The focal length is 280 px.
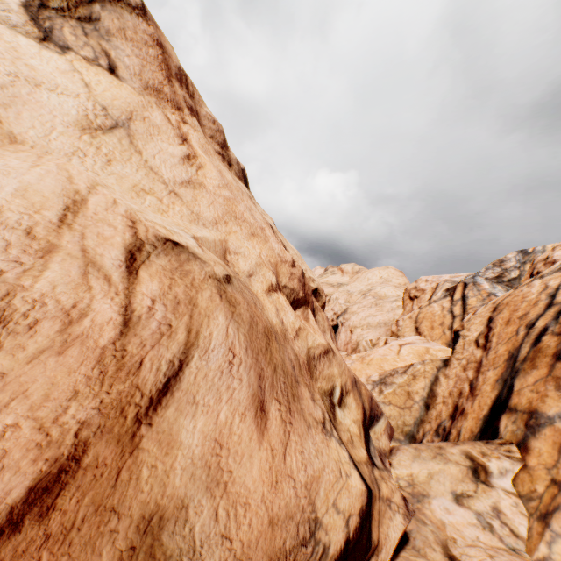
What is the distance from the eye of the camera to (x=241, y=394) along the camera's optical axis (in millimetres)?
3182

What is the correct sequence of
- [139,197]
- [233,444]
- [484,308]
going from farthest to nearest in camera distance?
1. [484,308]
2. [139,197]
3. [233,444]

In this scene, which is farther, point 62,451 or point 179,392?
point 179,392

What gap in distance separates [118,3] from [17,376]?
8.07m

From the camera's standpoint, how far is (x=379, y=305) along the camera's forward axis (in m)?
36.3

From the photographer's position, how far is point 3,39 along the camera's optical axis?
157 inches

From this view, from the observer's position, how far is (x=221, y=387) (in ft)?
9.96

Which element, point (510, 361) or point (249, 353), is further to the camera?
point (510, 361)

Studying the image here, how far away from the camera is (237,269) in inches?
202

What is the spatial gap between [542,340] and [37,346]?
1375cm

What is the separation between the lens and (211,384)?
9.83 feet

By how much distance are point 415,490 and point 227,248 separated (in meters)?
8.69

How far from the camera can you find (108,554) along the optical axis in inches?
81.5

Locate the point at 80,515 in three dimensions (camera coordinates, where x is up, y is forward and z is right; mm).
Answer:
(-1676, 1998, -1427)

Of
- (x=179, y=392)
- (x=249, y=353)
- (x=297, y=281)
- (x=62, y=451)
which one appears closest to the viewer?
(x=62, y=451)

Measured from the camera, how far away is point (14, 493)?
1804 mm

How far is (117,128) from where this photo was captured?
455cm

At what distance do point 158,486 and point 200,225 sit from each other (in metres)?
3.73

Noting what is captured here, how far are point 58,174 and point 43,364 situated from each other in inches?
77.6

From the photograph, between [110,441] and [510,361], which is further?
[510,361]

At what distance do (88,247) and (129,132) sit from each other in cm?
301

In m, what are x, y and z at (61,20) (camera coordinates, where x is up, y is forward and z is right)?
(4.68, 5.05, -3.94)

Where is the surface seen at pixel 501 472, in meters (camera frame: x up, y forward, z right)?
(-5.32, 7.79, 6.15)
